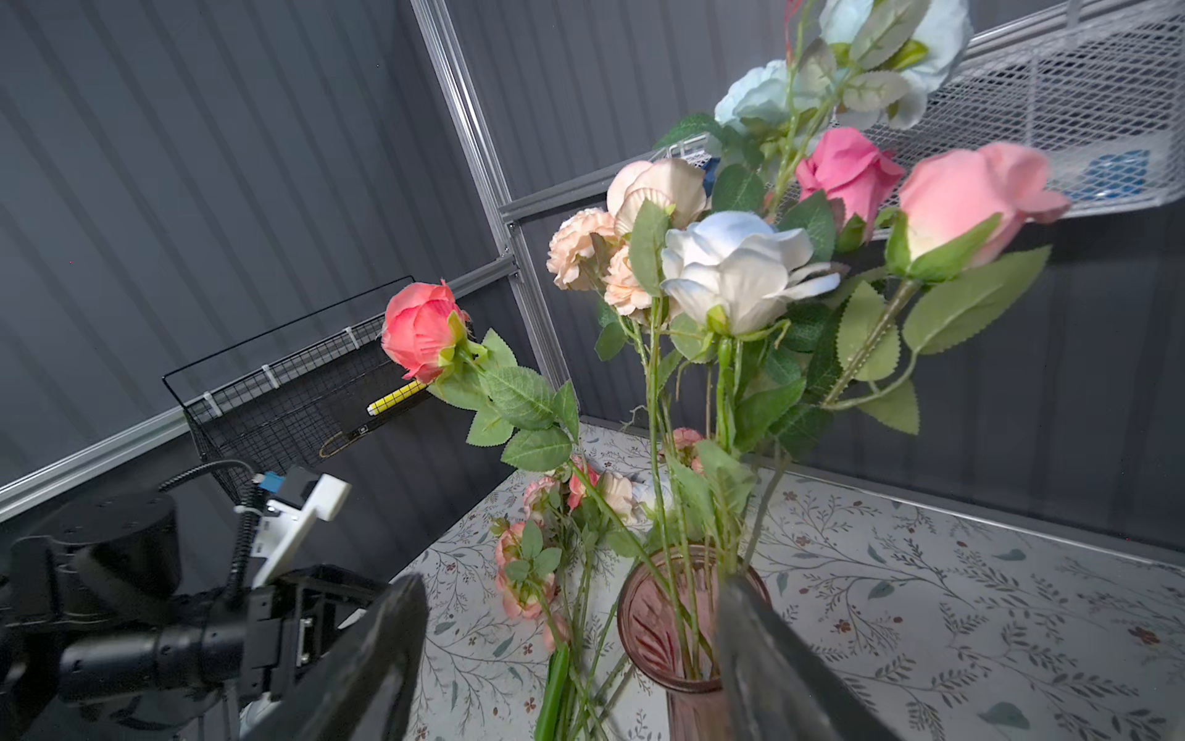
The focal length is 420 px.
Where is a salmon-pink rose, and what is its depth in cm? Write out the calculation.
Location: (421, 338)
Opposite edges: (398, 293), (450, 365)
Size in the image = √((450 - 398)² + (365 - 293)²) = 89 px
Real size ≈ 6.6 cm
Distance = focal length × real size / size in the image = 420 × 6.6 / 89 = 31.1 cm
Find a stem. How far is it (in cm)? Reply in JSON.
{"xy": [907, 289], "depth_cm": 19.2}
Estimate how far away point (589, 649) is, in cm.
49.2
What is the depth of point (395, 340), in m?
0.308
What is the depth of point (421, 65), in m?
0.755
